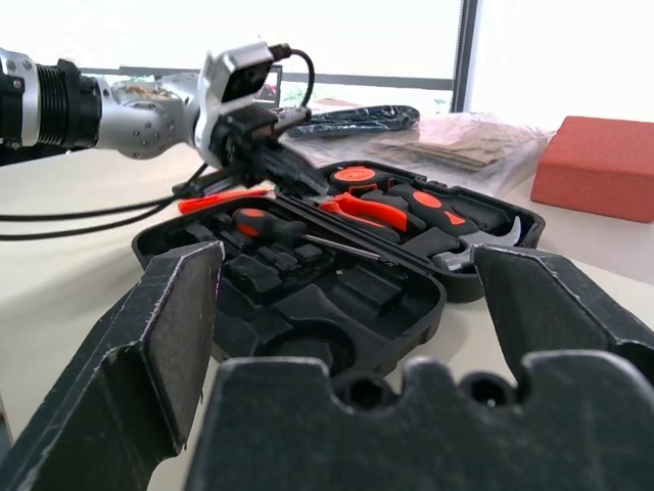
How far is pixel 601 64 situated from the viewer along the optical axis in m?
0.800

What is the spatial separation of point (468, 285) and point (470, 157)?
0.296 metres

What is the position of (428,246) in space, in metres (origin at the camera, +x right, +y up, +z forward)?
(0.084, -0.003, 0.326)

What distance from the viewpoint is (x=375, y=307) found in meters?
0.276

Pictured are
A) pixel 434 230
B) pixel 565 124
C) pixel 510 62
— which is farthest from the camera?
pixel 510 62

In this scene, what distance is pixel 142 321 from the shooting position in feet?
0.202

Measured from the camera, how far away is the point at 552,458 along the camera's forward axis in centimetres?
4.0

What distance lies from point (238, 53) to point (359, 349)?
20.8 centimetres

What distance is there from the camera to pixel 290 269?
0.307 m

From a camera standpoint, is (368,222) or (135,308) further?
(368,222)

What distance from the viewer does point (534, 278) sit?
0.247 feet

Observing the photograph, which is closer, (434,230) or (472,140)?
(434,230)

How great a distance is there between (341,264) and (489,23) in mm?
876

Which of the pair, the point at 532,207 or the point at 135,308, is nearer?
the point at 135,308

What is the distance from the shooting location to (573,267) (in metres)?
0.073

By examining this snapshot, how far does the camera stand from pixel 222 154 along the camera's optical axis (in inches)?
12.88

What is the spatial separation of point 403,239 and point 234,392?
0.316 metres

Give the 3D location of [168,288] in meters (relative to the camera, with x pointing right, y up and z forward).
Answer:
(-0.026, -0.008, 0.068)

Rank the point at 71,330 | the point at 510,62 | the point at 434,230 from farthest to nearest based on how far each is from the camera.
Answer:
the point at 510,62, the point at 434,230, the point at 71,330

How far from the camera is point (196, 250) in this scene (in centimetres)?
8.8

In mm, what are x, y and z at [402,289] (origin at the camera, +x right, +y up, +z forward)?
(56, -34, 290)

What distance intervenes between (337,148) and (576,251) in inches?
15.06

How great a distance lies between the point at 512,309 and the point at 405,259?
224 mm
